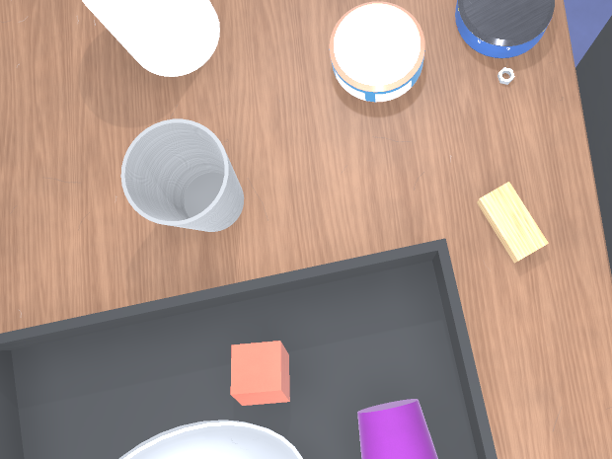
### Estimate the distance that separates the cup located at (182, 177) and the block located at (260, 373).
190 mm

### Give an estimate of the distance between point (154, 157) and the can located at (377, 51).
213 mm

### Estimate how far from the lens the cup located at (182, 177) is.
610 mm

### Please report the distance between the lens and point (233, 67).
645 mm

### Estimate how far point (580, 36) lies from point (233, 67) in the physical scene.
1176 mm

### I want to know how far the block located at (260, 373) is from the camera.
540 mm

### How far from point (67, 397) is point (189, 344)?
116 mm

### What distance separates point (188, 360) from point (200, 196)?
147 mm

